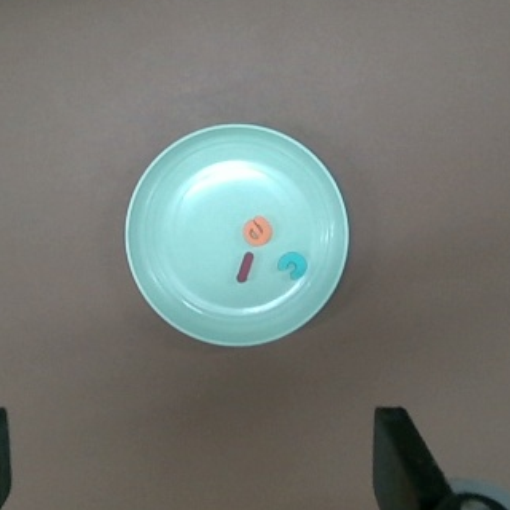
<question>tcp to the green plate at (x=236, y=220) along the approach axis, how far
Give it in centimetres.</question>
<answer>40.1 cm.</answer>
<question>Is the green plate found on the right side of the jaws from the camera's view?</question>
<answer>Yes.</answer>
